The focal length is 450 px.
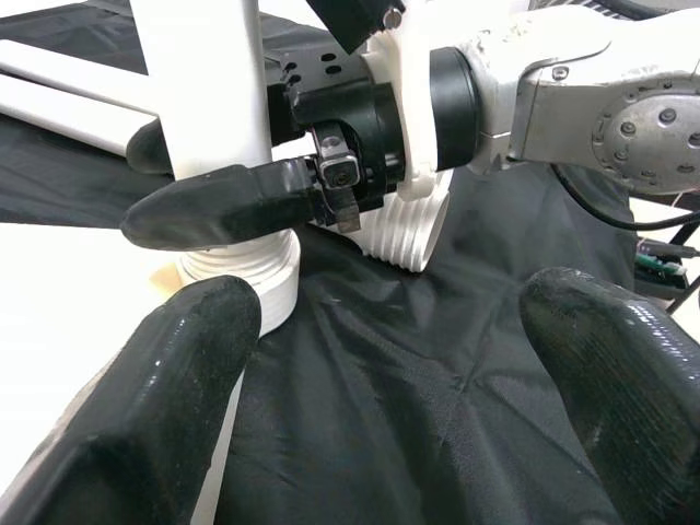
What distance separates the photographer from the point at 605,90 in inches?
6.13

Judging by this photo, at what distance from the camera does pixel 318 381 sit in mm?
223

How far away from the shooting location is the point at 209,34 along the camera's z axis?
0.461 ft

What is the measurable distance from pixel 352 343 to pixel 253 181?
0.121 meters

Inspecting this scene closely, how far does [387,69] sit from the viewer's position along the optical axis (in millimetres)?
154

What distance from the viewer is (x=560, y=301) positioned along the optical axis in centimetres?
8.6

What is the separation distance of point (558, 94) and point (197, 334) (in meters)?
0.150

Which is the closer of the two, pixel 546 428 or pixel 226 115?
pixel 226 115

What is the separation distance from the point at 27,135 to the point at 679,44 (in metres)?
0.401

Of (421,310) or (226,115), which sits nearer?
(226,115)

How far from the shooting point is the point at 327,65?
0.515 feet

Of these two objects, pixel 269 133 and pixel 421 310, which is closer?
pixel 269 133

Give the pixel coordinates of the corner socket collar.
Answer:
(245,275)

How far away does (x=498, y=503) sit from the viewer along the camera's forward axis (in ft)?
0.620

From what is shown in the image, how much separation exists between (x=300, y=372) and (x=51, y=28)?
0.514m

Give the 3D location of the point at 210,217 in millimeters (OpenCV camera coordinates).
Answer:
(-45, -15, 147)

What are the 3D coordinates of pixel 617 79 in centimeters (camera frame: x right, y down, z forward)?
(9.2, -6.3, 15.4)

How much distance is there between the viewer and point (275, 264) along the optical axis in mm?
216
